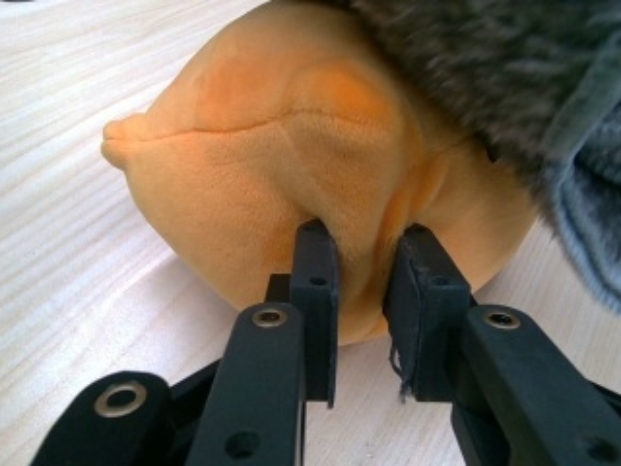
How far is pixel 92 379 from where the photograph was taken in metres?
0.146

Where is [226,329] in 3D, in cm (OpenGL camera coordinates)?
(-3.2, -3.7, -16.3)

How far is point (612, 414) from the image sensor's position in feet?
0.163

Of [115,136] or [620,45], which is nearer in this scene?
[620,45]

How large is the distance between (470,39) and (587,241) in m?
0.056

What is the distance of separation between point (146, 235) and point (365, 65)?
13.2 centimetres

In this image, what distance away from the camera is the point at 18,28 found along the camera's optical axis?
0.266 m

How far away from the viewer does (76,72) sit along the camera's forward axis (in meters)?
0.246

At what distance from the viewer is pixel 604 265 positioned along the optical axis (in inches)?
3.80

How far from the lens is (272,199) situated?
0.099 metres

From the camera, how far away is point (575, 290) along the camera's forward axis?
0.193 m

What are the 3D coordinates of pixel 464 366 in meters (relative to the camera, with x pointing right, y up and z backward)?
(0.027, -0.023, -0.073)

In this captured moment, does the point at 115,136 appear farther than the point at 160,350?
No

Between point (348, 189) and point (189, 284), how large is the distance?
10.4 centimetres

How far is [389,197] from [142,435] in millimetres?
64

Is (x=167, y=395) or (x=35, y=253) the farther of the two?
(x=35, y=253)

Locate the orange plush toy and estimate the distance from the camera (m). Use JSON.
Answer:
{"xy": [301, 166], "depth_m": 0.092}

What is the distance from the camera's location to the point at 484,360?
0.208ft
